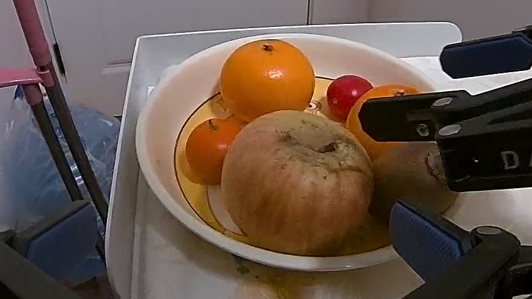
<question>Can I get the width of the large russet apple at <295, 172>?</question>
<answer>I'd put it at 2.6 inches.</answer>
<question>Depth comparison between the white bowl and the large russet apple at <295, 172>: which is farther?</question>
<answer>That's the white bowl.</answer>
